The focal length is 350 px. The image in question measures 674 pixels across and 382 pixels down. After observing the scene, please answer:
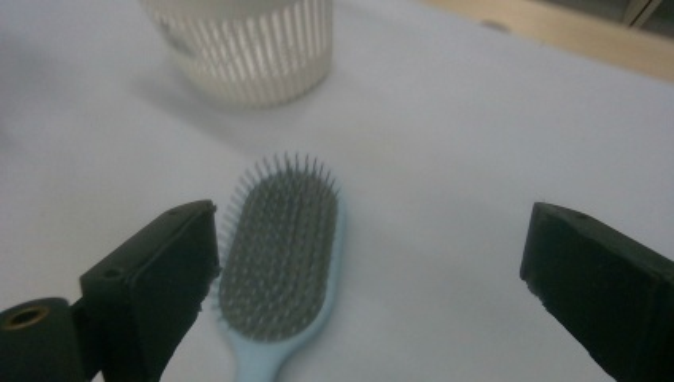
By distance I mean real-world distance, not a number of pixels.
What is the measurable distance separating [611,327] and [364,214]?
177 mm

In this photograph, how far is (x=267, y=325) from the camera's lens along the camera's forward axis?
0.206 m

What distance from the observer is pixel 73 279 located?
224 millimetres

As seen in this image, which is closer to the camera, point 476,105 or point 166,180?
point 166,180

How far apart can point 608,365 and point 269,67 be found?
0.247 metres

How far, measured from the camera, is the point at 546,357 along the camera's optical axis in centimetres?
19.4

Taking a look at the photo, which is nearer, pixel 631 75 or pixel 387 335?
pixel 387 335

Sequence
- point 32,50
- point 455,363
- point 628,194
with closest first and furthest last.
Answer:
point 455,363 → point 628,194 → point 32,50

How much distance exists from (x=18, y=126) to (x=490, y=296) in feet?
1.282

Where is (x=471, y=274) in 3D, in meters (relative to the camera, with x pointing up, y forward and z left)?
(-0.053, 0.218, -0.085)

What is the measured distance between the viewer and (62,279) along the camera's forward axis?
0.225 m

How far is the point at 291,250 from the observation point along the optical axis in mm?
228

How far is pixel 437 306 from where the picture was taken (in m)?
0.209

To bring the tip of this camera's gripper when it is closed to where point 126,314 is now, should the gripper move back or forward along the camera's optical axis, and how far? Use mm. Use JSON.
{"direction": "back", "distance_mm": 53}

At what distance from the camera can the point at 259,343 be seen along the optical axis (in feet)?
0.657

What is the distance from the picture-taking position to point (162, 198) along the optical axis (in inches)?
9.93

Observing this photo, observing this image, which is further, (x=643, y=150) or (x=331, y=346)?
(x=643, y=150)

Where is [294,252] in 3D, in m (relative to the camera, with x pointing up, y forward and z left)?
(-0.040, 0.228, 0.027)

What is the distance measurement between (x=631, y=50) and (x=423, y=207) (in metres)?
0.306

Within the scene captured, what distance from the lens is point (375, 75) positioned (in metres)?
0.307

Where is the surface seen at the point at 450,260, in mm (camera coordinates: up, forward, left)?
(-45, 223, -74)

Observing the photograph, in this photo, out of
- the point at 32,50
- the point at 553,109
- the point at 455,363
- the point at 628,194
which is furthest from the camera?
the point at 32,50

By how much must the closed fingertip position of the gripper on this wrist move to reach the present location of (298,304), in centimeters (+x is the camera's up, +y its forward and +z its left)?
(-6.3, 10.0, 3.2)

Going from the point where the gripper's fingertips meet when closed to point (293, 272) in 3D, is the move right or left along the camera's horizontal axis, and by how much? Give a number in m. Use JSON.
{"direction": "left", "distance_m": 0.037}

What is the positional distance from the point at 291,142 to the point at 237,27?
90 mm

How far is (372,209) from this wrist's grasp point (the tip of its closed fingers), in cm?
13.1

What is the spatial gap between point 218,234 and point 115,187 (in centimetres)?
9.4
